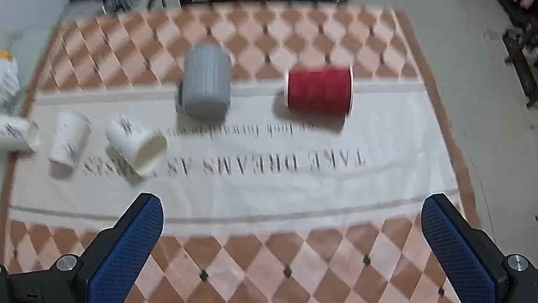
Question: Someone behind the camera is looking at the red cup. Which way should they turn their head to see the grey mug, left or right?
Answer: left

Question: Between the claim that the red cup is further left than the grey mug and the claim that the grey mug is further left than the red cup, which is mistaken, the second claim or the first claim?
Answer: the first claim

